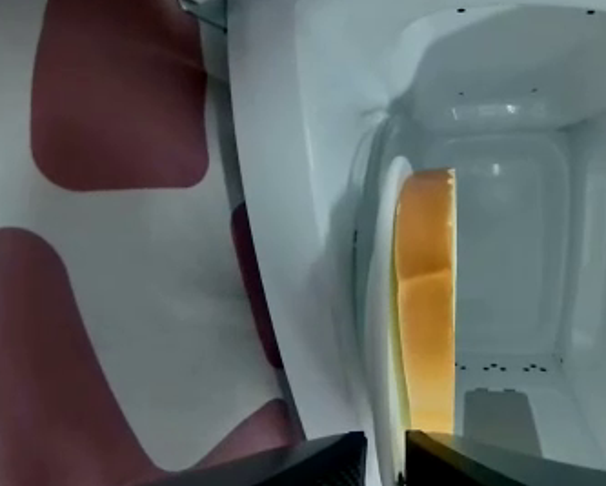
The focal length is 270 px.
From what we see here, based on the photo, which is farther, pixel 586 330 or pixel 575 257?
pixel 575 257

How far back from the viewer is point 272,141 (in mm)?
95

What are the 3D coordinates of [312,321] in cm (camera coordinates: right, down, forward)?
(0.3, 2.8, 9.8)

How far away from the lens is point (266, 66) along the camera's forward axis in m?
0.092

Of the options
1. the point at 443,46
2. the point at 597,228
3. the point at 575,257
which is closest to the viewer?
the point at 443,46

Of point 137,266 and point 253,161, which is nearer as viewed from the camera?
point 137,266

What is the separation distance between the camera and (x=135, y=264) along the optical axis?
3.09 inches

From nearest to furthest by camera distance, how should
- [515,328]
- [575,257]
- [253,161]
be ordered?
[253,161], [575,257], [515,328]

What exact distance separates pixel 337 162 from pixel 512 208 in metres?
0.254

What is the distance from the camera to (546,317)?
0.770 ft

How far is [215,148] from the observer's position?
0.357 feet

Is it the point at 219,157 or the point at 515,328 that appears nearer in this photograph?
the point at 219,157

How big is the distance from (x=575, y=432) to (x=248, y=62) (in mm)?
339

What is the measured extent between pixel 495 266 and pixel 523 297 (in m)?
0.053

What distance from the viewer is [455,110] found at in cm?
23.2

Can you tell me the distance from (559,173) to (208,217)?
1.080 feet

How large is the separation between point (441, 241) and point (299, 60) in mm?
78

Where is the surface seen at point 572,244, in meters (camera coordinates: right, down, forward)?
(0.284, -0.012, 0.209)

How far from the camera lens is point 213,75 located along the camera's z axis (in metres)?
0.109

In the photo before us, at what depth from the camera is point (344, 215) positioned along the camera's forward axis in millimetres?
117

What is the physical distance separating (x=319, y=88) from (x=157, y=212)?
0.220 feet

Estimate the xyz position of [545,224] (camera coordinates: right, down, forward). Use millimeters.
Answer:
(259, -32, 230)

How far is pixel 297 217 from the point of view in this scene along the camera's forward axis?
0.311 feet
